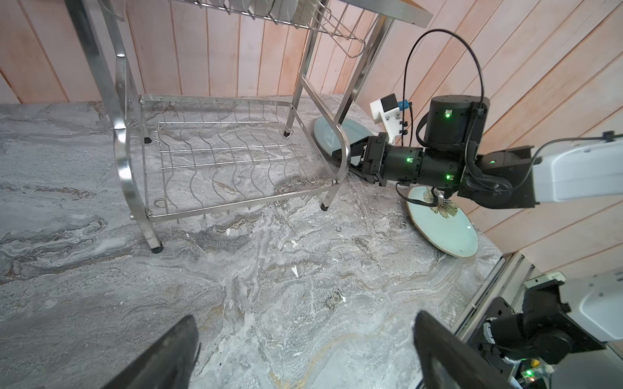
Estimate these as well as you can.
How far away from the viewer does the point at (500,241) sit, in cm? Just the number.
64.2
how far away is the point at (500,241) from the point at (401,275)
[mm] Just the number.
436
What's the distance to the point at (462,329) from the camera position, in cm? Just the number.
41.2
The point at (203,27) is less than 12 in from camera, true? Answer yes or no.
no
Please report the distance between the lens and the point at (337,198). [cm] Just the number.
50.6
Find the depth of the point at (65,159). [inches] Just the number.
14.3
